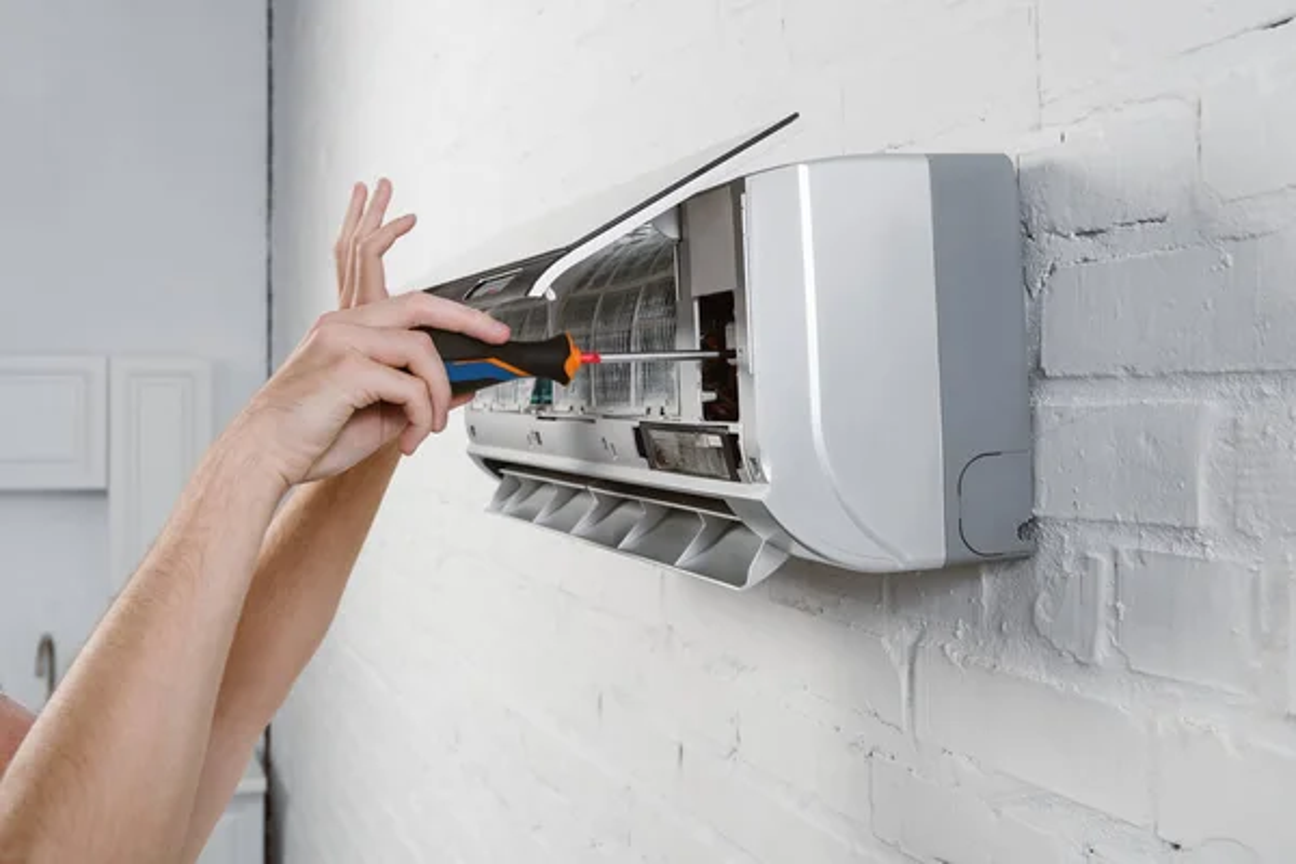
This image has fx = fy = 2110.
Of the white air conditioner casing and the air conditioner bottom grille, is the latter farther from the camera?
yes
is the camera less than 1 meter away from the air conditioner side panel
no
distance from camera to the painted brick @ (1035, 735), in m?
1.5 meters
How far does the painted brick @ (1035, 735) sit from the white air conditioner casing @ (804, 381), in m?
0.3 meters
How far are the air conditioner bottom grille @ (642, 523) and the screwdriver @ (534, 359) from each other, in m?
0.3 meters
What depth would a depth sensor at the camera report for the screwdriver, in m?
1.5 meters
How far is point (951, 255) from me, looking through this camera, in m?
1.4 meters
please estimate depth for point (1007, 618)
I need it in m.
1.5 meters
